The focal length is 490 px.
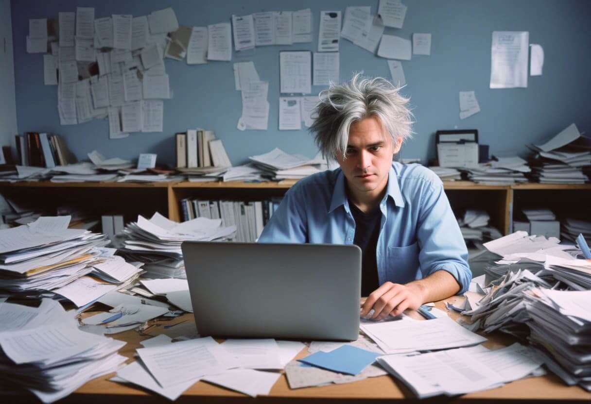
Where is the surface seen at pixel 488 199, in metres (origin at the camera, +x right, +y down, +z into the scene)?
(1.18, -0.02, 2.96)

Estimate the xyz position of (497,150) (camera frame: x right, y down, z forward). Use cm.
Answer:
(124, -31, 297)

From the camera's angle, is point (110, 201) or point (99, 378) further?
point (110, 201)

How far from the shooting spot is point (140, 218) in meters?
1.72

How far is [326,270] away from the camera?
0.95m

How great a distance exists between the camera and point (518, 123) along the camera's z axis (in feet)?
9.66

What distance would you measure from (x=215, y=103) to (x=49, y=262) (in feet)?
6.47

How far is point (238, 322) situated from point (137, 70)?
2.57 metres

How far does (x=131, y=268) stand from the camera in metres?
1.49

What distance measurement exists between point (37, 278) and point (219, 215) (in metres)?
1.64

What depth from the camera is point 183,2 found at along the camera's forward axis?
10.1 feet

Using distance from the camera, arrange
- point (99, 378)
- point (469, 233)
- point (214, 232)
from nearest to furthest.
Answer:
point (99, 378) < point (214, 232) < point (469, 233)

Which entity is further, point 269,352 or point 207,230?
point 207,230

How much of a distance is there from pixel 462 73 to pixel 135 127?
6.87 ft

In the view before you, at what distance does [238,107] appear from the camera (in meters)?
3.10

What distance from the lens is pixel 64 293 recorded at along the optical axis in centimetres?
129

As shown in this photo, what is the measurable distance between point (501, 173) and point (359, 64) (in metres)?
1.06

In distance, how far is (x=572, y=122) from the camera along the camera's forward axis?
2.92m

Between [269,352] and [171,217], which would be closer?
[269,352]

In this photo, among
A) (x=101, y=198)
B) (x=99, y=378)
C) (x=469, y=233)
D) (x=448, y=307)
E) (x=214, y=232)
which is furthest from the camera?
(x=101, y=198)

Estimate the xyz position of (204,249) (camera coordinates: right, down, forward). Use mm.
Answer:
(-183, 95, 973)

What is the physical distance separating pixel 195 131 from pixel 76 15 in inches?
45.9

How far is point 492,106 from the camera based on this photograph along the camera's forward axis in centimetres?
295
